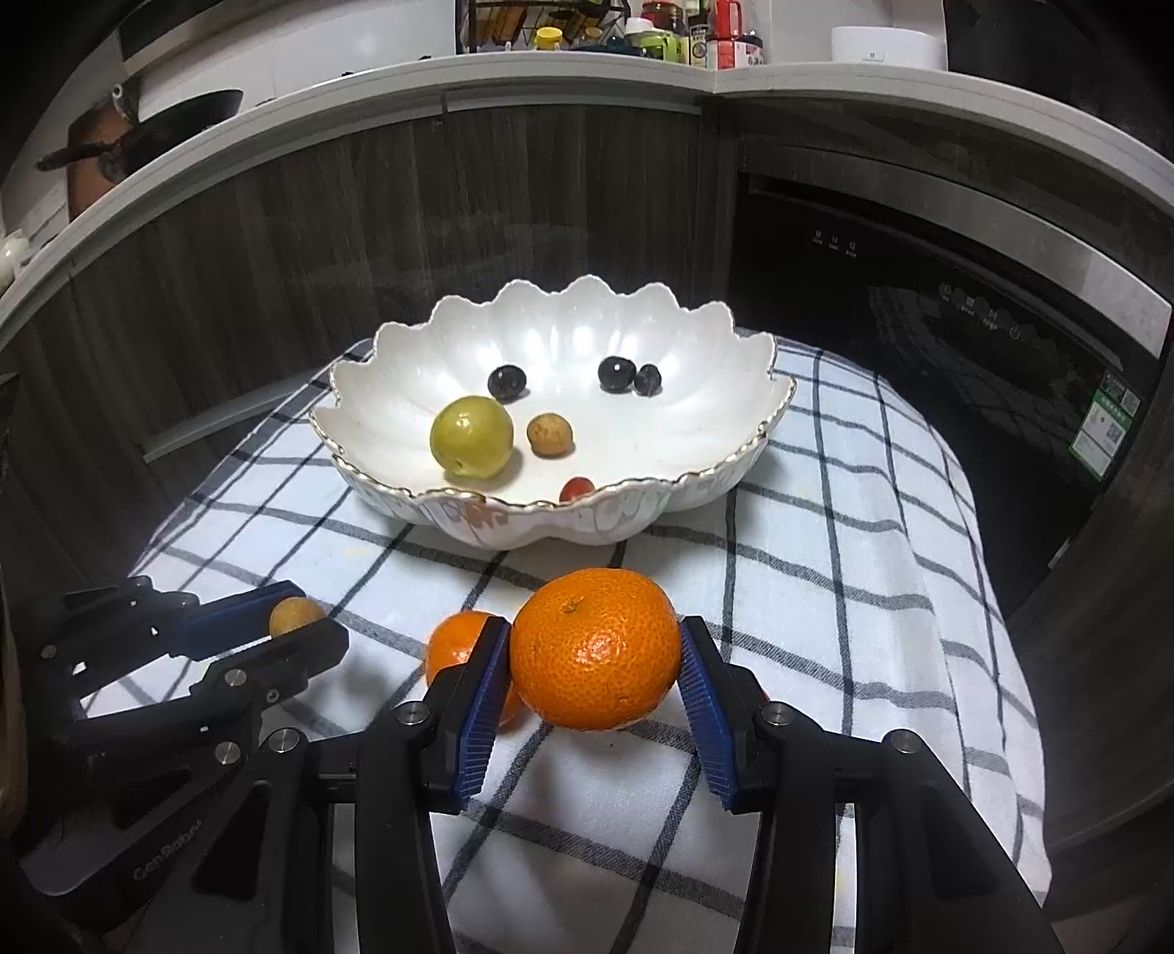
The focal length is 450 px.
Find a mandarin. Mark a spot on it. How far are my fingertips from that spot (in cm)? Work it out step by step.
Where the fingertips would meet: at (597, 629), depth ≈ 12.9 cm
Mandarin: at (596, 637), depth ≈ 10.0 cm
Ahead = object depth − fingertip depth = 10.0 − 12.9 = -2.9 cm
Right of the fingertips ≈ 0.0 cm
Down from the fingertips ≈ -0.6 cm
Straight-line distance = √(ahead² + right² + down²) = √((-2.9)² + 0.0² + (-0.6)²) = 3.0 cm
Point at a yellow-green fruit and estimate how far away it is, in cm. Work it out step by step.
Position in the image: (470, 439)
Edge pixels: (430, 437), (513, 437)
Size in the image = 513 − 430 = 83 px
True size ≈ 4.6 cm
Depth = focal length × true size ÷ size in the image = 450 × 4.6 ÷ 83 = 24.9 cm
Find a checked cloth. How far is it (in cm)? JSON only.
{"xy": [837, 574], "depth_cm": 20.7}
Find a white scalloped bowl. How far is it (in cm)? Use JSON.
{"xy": [679, 448], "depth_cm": 27.8}
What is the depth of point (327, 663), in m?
0.131
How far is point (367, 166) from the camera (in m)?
0.380
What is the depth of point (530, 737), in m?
0.158
